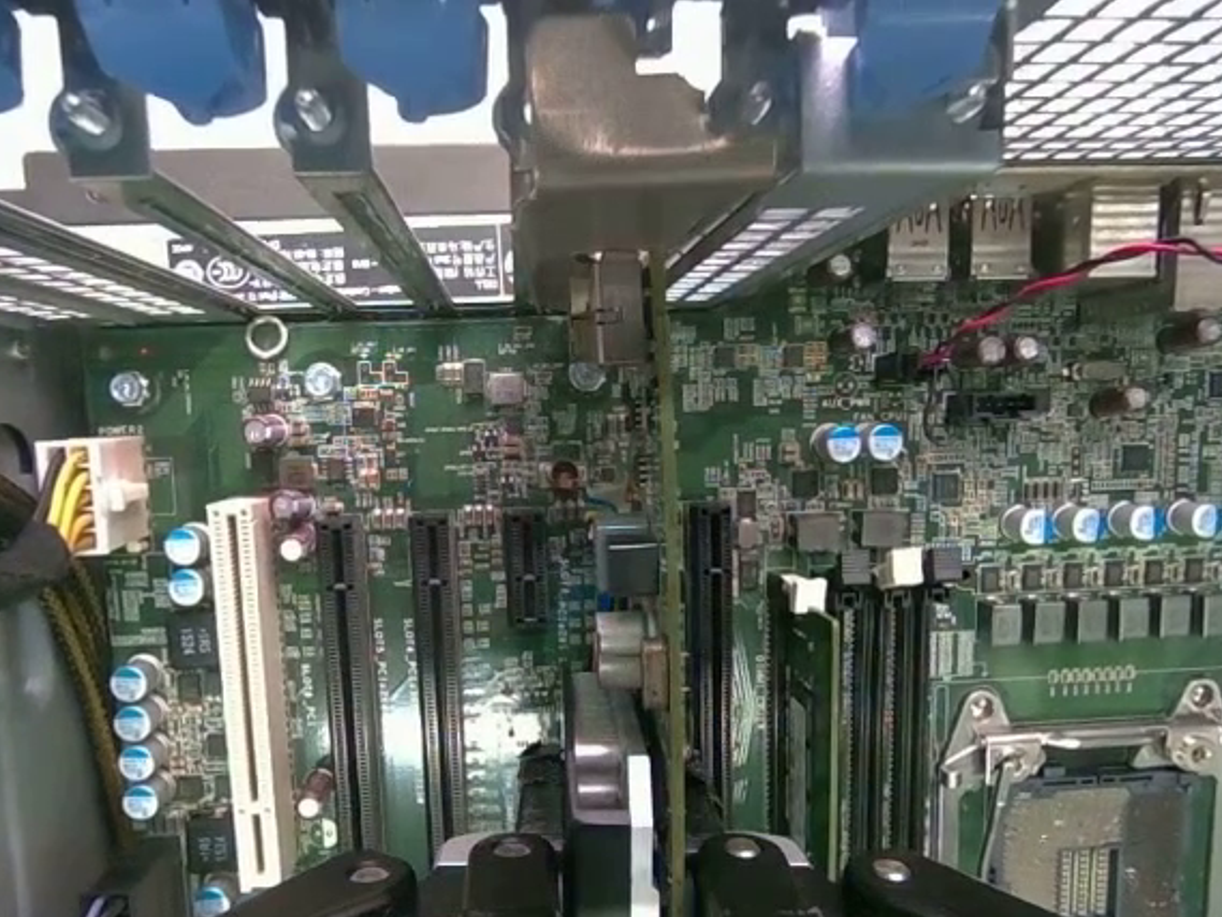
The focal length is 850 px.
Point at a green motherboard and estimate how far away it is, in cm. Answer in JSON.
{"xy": [952, 555], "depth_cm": 17.8}
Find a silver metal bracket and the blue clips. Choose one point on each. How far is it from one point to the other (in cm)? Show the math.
Silver metal bracket: at (611, 123), depth ≈ 8.0 cm
Blue clips: at (419, 48), depth ≈ 6.8 cm
Gap in the image plane ≈ 1.6 cm
Depth gap = 8.0 - 6.8 = 1.2 cm
Straight-line distance = sqrt(gap in the image plane^2 + depth gap^2) = sqrt(1.6^2 + 1.2^2) = 2.0 cm
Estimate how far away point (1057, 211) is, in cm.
17.0
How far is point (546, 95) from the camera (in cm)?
7.8
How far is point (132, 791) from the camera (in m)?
0.18
